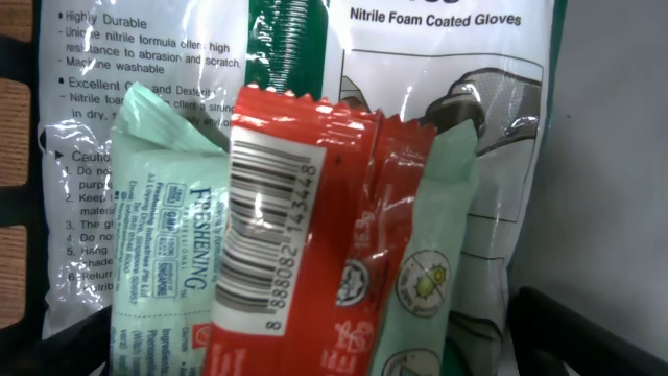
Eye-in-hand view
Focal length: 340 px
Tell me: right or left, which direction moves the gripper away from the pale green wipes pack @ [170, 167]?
Right
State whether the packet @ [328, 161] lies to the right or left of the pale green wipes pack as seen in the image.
Right
